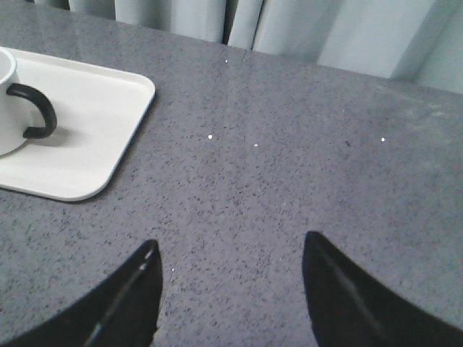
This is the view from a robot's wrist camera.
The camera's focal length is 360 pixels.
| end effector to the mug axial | 25.8 centimetres |
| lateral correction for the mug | Left |
